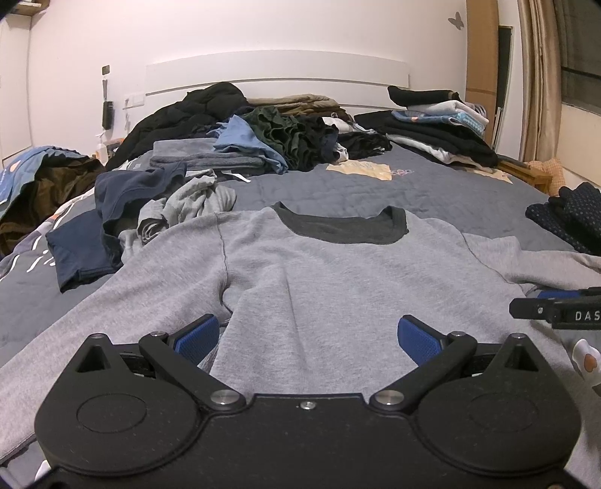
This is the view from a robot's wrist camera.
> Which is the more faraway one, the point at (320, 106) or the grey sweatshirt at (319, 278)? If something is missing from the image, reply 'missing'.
The point at (320, 106).
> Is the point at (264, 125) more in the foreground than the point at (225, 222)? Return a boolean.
False
